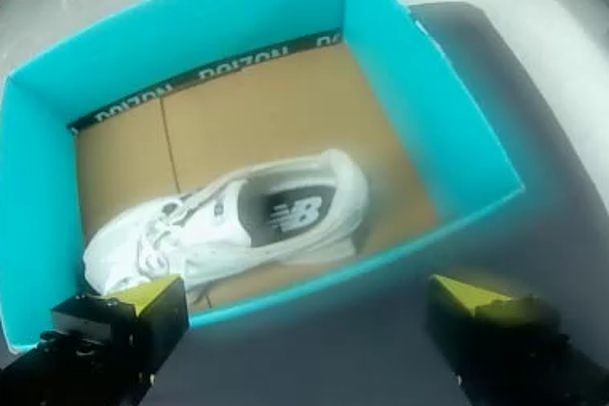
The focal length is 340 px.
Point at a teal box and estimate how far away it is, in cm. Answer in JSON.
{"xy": [245, 10], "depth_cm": 33.3}
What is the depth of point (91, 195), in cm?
35.1
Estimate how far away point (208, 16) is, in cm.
32.2
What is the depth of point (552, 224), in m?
0.335
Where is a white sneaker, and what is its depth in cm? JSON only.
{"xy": [291, 211], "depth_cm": 29.4}
